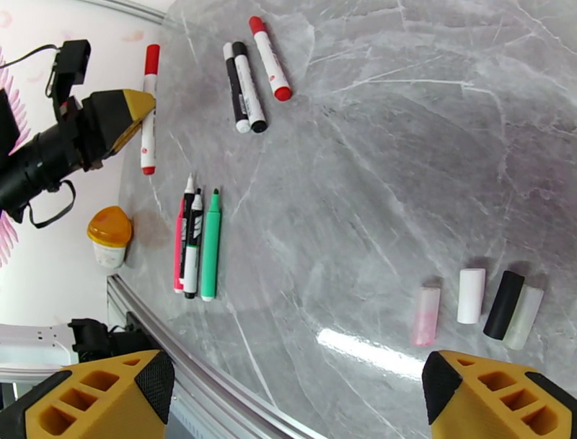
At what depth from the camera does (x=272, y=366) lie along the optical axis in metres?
0.26

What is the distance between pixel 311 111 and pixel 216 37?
0.26m

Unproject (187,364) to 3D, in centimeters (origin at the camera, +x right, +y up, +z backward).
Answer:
(-15.2, -19.9, -37.1)

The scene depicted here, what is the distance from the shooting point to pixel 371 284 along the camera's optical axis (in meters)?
0.21

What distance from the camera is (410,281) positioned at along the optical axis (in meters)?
0.19

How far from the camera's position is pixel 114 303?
635 millimetres

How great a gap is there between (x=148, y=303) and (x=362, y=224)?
0.42 metres

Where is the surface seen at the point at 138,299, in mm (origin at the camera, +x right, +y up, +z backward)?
(-300, -148, -508)

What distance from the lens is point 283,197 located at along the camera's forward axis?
0.881 ft

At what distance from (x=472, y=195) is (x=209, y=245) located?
0.26m

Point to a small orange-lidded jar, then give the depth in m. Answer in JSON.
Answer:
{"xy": [109, 235], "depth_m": 0.493}

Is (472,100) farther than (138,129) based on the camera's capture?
No

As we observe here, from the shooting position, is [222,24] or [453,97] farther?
[222,24]

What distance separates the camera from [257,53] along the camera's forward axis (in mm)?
313

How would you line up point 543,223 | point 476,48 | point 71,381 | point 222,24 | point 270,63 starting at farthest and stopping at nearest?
point 222,24 > point 270,63 > point 476,48 > point 543,223 > point 71,381

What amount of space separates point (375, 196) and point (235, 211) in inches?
6.18

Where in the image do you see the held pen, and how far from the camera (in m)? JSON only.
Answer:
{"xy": [148, 137], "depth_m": 0.264}

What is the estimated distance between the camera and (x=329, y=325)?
0.743 feet

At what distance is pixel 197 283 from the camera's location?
1.159 ft
